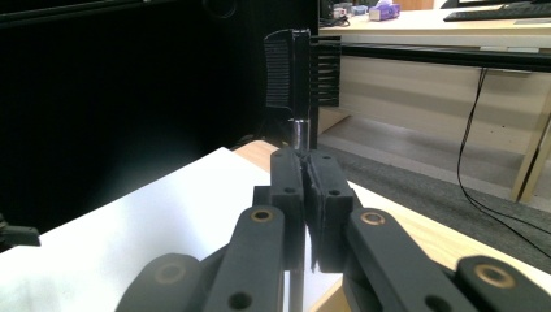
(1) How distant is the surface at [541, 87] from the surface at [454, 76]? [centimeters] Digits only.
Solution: 28.7
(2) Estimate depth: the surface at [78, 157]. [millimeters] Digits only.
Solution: 912
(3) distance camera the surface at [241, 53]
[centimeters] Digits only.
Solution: 122.0
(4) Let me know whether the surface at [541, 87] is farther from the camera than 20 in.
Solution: Yes
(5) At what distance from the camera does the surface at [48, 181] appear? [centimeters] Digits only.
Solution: 86.9
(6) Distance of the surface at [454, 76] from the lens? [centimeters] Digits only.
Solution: 120.8
